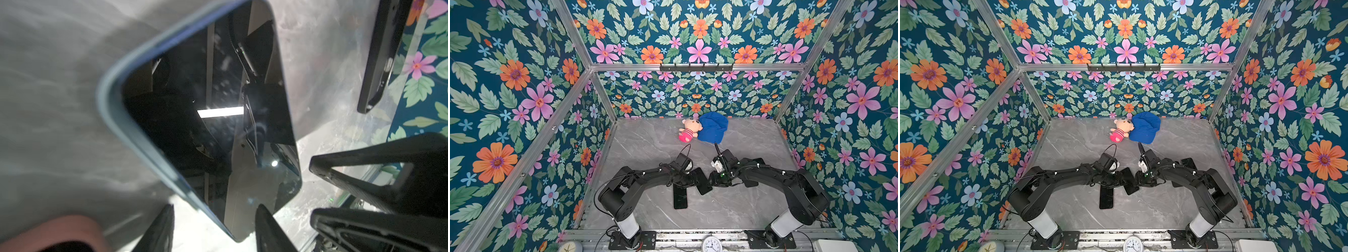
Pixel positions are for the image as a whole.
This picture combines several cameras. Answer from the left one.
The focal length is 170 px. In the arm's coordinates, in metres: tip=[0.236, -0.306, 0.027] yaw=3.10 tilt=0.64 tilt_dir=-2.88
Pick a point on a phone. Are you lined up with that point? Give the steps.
Phone: pixel (206, 109)
Spot straight below the gripper: (206, 205)
Offset right in the picture ≈ 0.003 m
Offset up in the picture ≈ 0.054 m
Picture right, in the arm's axes = (cos(yaw), sin(yaw)) = (cos(3.10), sin(3.10)) = (-0.999, 0.042)
Picture up, in the arm's axes = (-sin(yaw), cos(yaw)) = (-0.042, -0.999)
Move = offset right · picture right + offset up · picture up = 0.003 · (-0.999, 0.042) + 0.054 · (-0.042, -0.999) = (-0.005, -0.054) m
Target = tip + move = (0.236, -0.306) + (-0.005, -0.054) = (0.231, -0.360) m
Length of the move = √((-0.005)² + (-0.054)²) = 0.054 m
Lined up (within 0.02 m)? 0.054 ≥ 0.02, so no
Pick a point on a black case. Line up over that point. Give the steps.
Black case: pixel (384, 43)
Spot straight below the gripper: (206, 205)
Offset right in the picture ≈ 0.269 m
Offset up in the picture ≈ 0.100 m
Picture right, in the arm's axes = (cos(yaw), sin(yaw)) = (cos(3.10), sin(3.10)) = (-0.999, 0.042)
Picture up, in the arm's axes = (-sin(yaw), cos(yaw)) = (-0.042, -0.999)
Move = offset right · picture right + offset up · picture up = 0.269 · (-0.999, 0.042) + 0.100 · (-0.042, -0.999) = (-0.273, -0.089) m
Target = tip + move = (0.236, -0.306) + (-0.273, -0.089) = (-0.037, -0.395) m
Length of the move = √((-0.273)² + (-0.089)²) = 0.287 m
Lined up already (within 0.02 m)? 0.287 ≥ 0.02, so no
